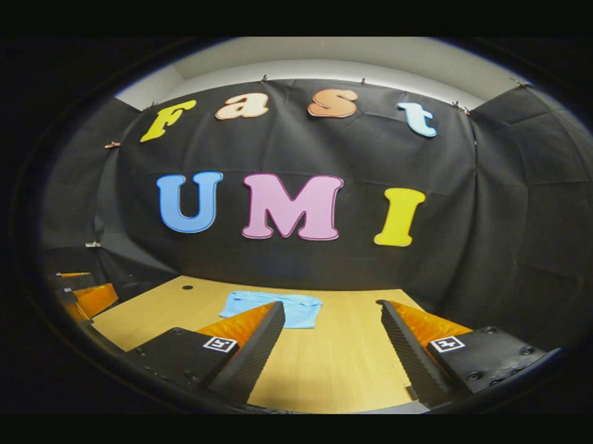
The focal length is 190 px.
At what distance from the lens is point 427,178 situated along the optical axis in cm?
63.6

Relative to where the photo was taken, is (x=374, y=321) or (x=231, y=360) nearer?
(x=231, y=360)

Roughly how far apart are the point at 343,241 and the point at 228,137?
71.6cm

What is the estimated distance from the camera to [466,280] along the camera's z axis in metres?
0.56

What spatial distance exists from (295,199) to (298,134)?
0.30 metres

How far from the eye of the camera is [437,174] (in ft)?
2.04

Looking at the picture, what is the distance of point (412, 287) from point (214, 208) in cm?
103.2

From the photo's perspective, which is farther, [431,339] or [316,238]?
[316,238]

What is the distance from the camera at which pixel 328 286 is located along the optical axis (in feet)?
2.65

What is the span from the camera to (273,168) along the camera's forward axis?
0.70 m

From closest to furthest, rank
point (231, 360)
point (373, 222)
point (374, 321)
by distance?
1. point (231, 360)
2. point (374, 321)
3. point (373, 222)

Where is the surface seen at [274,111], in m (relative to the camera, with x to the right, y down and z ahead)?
(-0.122, -0.527, 0.640)

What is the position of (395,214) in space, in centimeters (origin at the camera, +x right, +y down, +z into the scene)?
(40.1, -4.0, 69.1)

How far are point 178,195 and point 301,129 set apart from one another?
0.61m

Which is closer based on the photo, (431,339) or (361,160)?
(431,339)

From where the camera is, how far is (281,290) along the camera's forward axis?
82.6 centimetres

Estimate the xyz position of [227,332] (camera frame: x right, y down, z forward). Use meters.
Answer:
(-0.047, 0.073, 0.087)

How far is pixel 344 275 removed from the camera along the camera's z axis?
2.582 ft

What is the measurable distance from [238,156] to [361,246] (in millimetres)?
671

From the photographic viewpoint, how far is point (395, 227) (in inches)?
27.68

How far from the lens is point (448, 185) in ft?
2.01

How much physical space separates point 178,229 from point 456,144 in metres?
1.39

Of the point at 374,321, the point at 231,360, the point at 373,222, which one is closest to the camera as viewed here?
the point at 231,360
